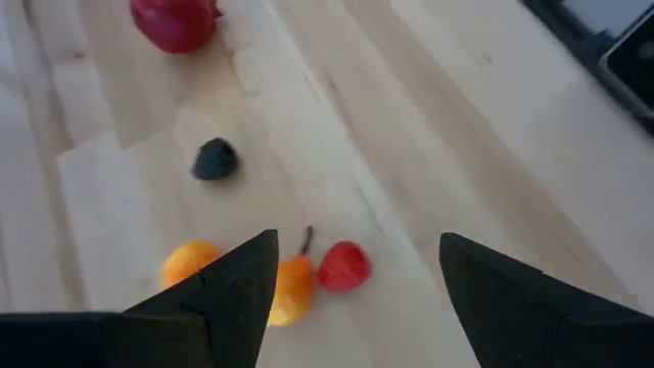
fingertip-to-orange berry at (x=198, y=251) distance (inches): 3.6
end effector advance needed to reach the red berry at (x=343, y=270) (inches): 1.4
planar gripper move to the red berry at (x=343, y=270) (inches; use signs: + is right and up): [-0.1, -1.4]
